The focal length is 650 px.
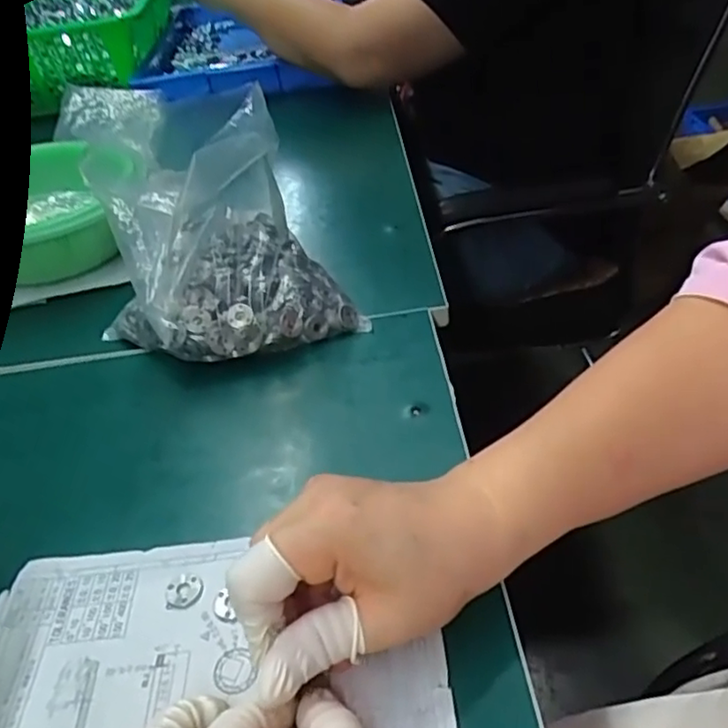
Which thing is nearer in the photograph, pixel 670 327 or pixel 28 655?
pixel 28 655

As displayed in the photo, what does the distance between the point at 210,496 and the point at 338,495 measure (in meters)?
0.131

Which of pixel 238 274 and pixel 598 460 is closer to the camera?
pixel 598 460

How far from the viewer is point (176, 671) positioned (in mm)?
280

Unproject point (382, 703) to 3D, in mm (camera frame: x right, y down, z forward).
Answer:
(7, 134, 258)

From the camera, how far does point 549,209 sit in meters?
0.820

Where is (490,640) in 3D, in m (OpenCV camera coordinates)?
(0.052, 0.113, 0.268)

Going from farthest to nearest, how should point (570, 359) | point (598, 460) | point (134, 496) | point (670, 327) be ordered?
1. point (570, 359)
2. point (134, 496)
3. point (670, 327)
4. point (598, 460)

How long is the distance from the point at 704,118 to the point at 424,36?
4.237 feet

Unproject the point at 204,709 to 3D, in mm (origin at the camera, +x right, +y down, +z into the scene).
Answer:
(-60, 131, 248)

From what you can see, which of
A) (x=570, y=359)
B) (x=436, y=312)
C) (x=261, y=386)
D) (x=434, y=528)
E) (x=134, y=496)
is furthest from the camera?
(x=570, y=359)

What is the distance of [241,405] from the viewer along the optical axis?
40.2 centimetres

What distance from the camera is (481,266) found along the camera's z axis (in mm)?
905

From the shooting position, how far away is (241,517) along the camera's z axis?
341 mm

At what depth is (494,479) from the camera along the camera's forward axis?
272mm

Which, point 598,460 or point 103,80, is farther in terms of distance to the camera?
point 103,80

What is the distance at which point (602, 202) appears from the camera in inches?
32.43

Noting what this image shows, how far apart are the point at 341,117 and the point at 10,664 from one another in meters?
0.635

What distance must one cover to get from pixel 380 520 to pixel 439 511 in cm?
2.8

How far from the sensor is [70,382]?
1.438ft

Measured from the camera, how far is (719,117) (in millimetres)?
1723

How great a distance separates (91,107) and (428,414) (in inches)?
23.35
